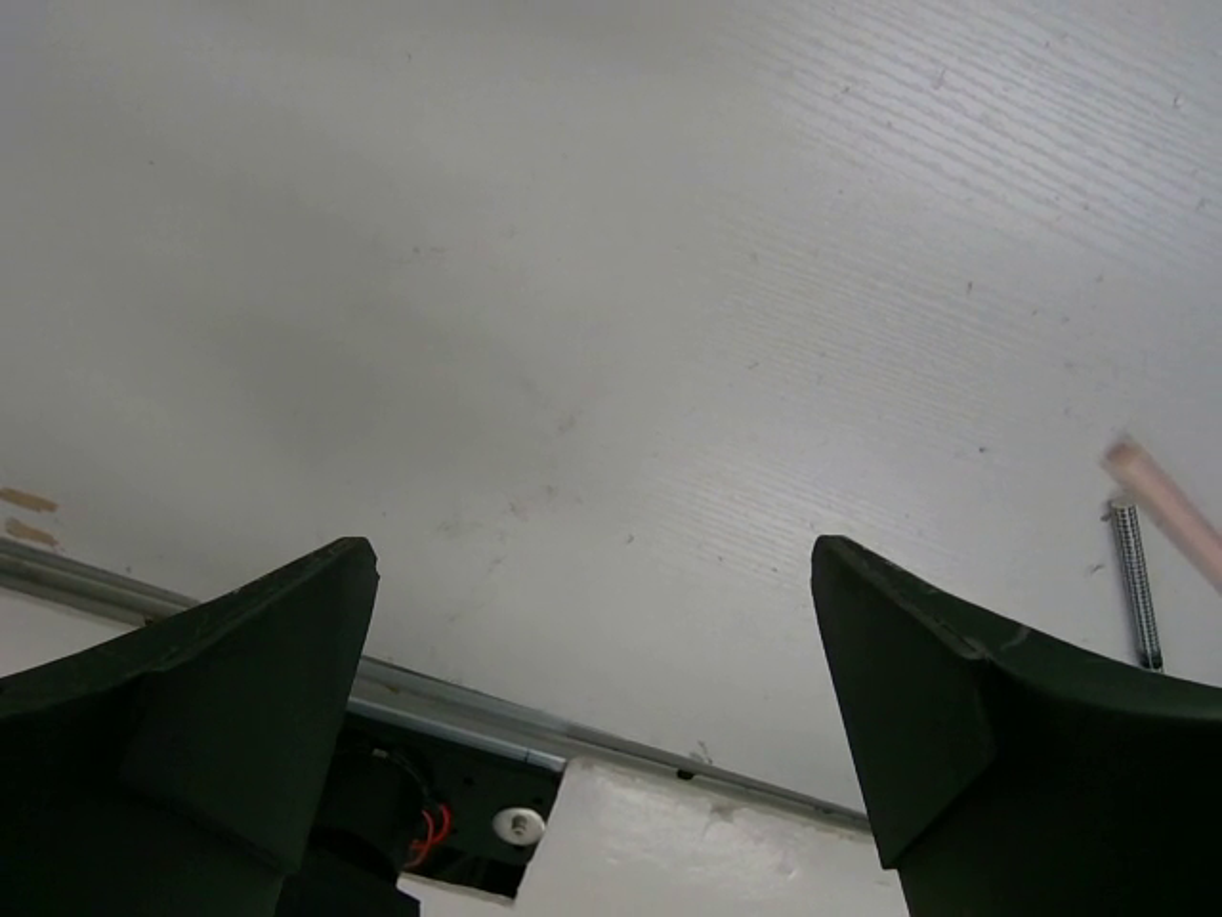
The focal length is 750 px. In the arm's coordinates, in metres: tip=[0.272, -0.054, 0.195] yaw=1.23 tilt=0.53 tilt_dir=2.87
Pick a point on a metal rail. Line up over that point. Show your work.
Metal rail: pixel (396, 696)
Where the gripper would land: (620, 355)
Offset right in the picture ≈ -0.124 m
Offset up in the picture ≈ -0.187 m
Picture right, in the arm's axes = (cos(yaw), sin(yaw)) = (cos(1.23), sin(1.23)) = (0.334, 0.942)
Picture up, in the arm's axes = (-sin(yaw), cos(yaw)) = (-0.942, 0.334)
Move = offset right · picture right + offset up · picture up = -0.124 · (0.334, 0.942) + (-0.187) · (-0.942, 0.334) = (0.135, -0.179) m
Goal = tip + move = (0.272, -0.054) + (0.135, -0.179) = (0.407, -0.233) m
Distance to move = √(0.135² + (-0.179)²) = 0.224 m
Lined up before moving (within 0.02 m)? 0.224 ≥ 0.02, so no
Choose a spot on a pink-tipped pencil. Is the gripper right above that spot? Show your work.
Pink-tipped pencil: pixel (1127, 459)
Where the gripper would land: (620, 355)
Offset right in the picture ≈ 0.225 m
Offset up in the picture ≈ -0.048 m
Picture right, in the arm's axes = (cos(yaw), sin(yaw)) = (cos(1.23), sin(1.23)) = (0.334, 0.942)
Picture up, in the arm's axes = (-sin(yaw), cos(yaw)) = (-0.942, 0.334)
Move = offset right · picture right + offset up · picture up = 0.225 · (0.334, 0.942) + (-0.048) · (-0.942, 0.334) = (0.120, 0.196) m
Goal = tip + move = (0.272, -0.054) + (0.120, 0.196) = (0.392, 0.142) m
Distance to move = √(0.120² + 0.196²) = 0.230 m
Lined up (within 0.02 m)? 0.230 ≥ 0.02, so no
